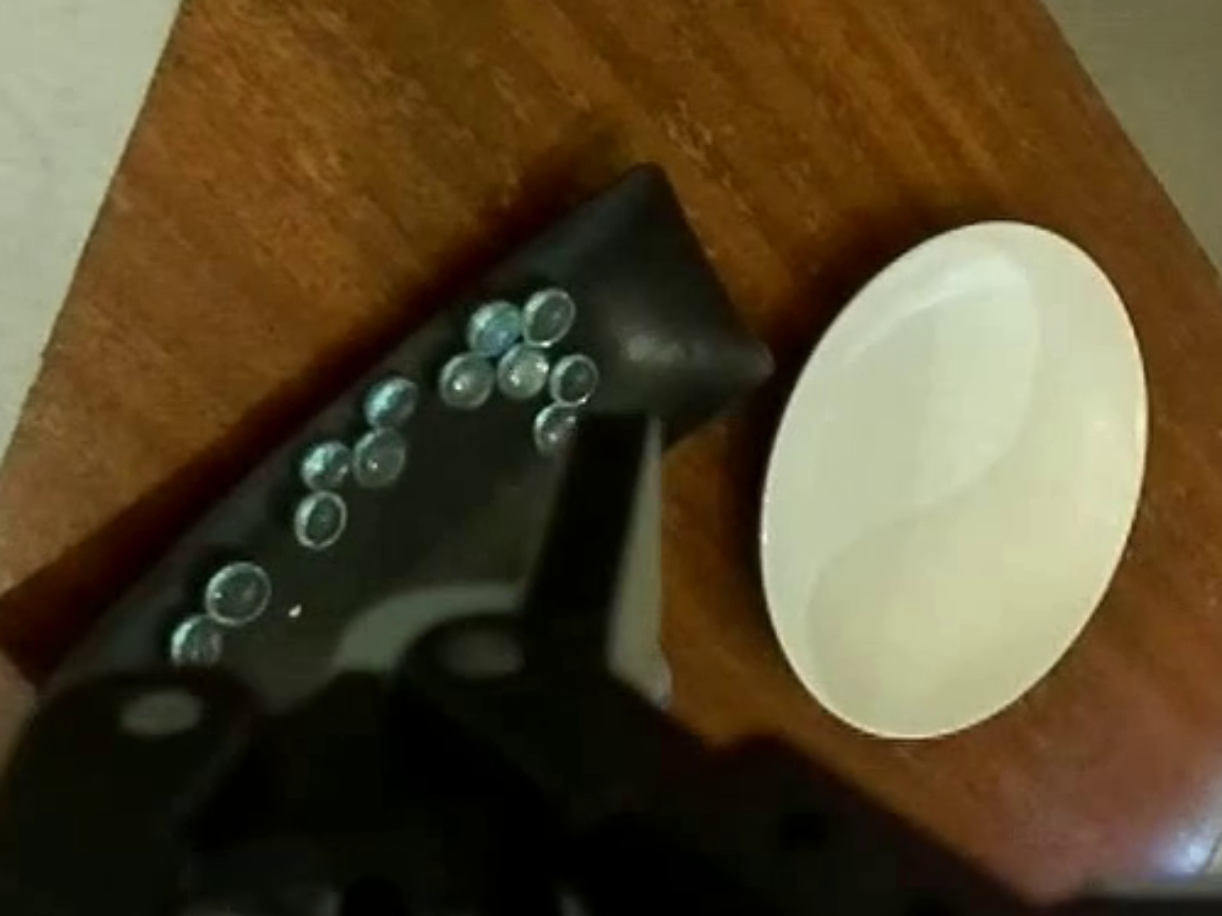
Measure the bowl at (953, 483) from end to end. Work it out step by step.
True size ≈ 22.1 cm
Endpoints: (859, 731), (1048, 229)
Apparent size = √((1048 − 859)² + (731 − 229)²) = 536 px
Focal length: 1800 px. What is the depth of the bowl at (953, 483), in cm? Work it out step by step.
Distance from the camera = focal length × true size ÷ apparent size = 1800 × 22.1 ÷ 536 = 74.2 cm
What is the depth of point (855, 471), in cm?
73.7
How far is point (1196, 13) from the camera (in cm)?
202.0
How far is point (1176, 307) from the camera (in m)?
0.857
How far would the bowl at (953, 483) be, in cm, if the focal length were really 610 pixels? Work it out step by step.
Distance from the camera = focal length × true size ÷ apparent size = 610 × 22.1 ÷ 536 = 25.2 cm
